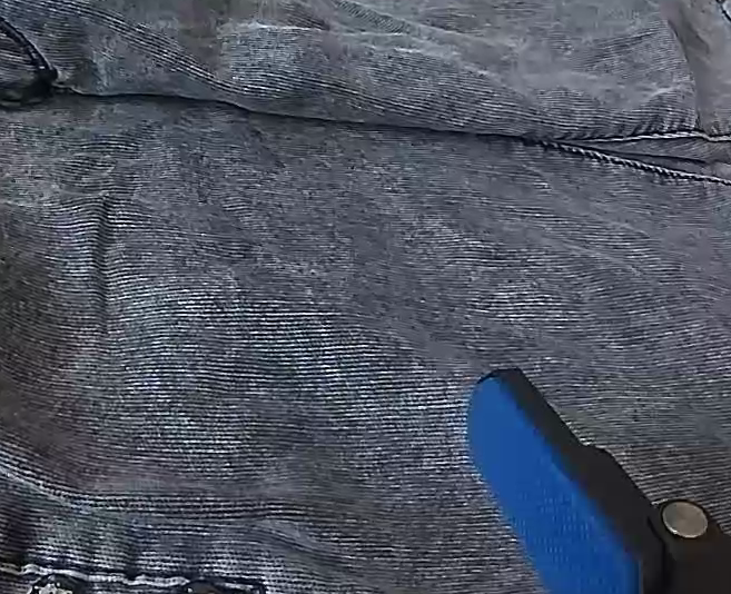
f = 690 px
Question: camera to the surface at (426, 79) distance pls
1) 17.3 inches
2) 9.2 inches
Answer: 2) 9.2 inches

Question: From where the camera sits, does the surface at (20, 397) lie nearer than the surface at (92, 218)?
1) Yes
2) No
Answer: 1) Yes

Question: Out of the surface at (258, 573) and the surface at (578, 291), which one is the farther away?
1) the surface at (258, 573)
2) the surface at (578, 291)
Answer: 2) the surface at (578, 291)

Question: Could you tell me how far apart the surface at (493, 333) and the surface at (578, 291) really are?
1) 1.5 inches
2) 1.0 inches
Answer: 1) 1.5 inches

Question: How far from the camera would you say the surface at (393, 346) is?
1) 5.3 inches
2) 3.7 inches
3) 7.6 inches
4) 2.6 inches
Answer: 3) 7.6 inches

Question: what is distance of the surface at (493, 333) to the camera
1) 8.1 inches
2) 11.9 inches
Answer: 1) 8.1 inches

